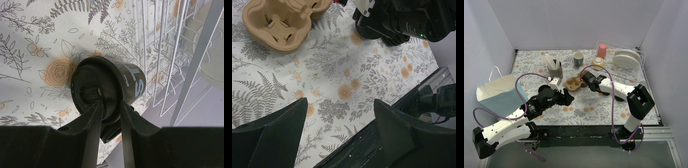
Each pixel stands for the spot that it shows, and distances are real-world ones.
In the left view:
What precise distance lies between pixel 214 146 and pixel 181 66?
0.46 metres

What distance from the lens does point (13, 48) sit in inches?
5.26

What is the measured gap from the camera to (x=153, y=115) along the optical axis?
0.51m

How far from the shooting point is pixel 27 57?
0.481ft

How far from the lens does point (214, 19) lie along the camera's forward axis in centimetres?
11.7

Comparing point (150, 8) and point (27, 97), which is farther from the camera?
point (150, 8)

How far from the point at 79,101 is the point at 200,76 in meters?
0.32

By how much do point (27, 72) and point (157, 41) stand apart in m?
0.25

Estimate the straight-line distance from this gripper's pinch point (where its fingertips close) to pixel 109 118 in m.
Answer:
0.03

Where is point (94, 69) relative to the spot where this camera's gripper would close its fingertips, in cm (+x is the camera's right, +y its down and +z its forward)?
(-1.9, -3.7, 0.5)

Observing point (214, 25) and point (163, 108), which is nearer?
point (214, 25)

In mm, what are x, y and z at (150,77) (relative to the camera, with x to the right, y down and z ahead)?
(105, -23, 370)

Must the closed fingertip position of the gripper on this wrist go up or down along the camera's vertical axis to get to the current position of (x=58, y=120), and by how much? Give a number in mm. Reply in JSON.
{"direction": "down", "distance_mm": 39}

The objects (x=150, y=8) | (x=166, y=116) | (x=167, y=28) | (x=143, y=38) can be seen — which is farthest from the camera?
(x=166, y=116)

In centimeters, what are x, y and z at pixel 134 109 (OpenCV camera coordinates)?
(7.0, 7.4, 42.0)

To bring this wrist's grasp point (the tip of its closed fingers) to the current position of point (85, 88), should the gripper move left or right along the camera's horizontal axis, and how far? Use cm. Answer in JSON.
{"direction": "left", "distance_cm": 3.2}

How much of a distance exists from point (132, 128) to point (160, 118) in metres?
0.46

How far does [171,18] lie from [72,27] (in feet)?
0.72

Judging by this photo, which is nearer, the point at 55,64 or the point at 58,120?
the point at 55,64

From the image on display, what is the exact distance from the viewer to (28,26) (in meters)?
0.13

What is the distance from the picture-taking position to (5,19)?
11.8 centimetres

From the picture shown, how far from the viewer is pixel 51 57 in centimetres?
16.2

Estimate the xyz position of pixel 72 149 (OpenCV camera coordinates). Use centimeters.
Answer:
(-1.5, 2.4, 5.2)

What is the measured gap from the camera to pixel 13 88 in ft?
0.51

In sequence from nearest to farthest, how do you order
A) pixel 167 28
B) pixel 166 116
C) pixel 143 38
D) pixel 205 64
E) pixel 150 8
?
pixel 150 8 → pixel 143 38 → pixel 167 28 → pixel 205 64 → pixel 166 116

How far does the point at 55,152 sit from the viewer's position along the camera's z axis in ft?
0.12

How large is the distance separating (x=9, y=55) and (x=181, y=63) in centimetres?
46.6
